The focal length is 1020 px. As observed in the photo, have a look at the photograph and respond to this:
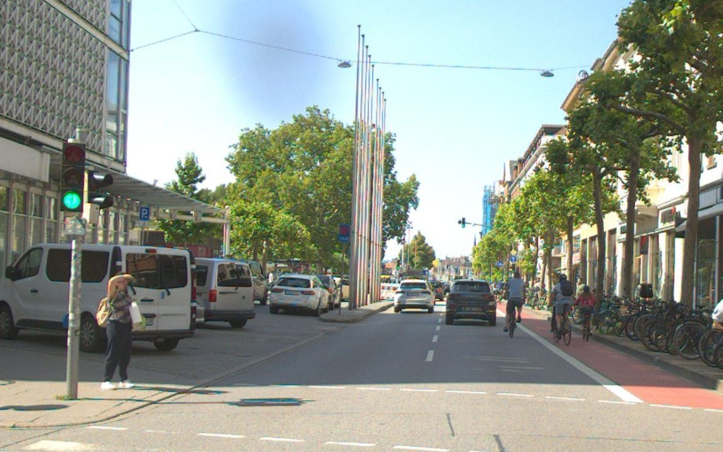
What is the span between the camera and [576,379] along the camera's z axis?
1609 cm

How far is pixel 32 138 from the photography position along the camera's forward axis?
3228 cm

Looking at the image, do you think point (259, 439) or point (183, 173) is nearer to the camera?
point (259, 439)

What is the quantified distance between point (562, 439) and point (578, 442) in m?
0.30

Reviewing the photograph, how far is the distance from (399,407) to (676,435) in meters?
3.47

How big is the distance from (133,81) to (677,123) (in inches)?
864

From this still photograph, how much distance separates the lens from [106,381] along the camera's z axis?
14.2 meters

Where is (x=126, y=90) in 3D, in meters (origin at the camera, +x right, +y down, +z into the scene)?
(-9.09, -4.98, 41.14)

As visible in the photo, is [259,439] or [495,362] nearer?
[259,439]

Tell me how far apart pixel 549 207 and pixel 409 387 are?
35.1 metres

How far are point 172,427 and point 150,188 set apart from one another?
2957 cm

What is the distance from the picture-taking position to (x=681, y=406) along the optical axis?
42.2 feet

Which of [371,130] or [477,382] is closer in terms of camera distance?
[477,382]

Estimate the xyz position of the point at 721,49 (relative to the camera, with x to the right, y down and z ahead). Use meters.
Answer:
(7.61, -3.58, 21.17)

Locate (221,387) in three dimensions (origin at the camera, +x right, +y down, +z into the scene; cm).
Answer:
(-203, 225, 1512)

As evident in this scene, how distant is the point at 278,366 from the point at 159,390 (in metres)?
4.39

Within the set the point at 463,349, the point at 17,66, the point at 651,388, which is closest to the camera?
the point at 651,388

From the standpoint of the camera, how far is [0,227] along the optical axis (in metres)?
33.1

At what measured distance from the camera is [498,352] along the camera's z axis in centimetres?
2169

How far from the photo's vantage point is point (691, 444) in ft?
31.6

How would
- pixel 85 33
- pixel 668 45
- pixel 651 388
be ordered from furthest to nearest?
pixel 85 33
pixel 668 45
pixel 651 388

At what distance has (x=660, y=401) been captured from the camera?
13397 millimetres

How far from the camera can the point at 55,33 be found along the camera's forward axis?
111ft
